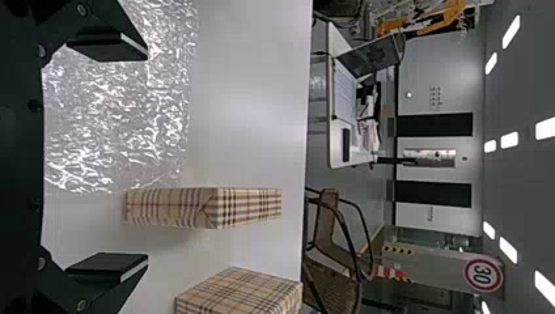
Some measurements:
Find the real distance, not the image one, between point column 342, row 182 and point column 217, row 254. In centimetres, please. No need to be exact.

400 centimetres

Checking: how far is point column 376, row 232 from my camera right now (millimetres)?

7336 millimetres

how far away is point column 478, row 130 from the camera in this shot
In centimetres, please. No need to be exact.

838 centimetres

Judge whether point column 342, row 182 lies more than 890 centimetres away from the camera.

no

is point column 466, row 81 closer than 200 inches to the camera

no

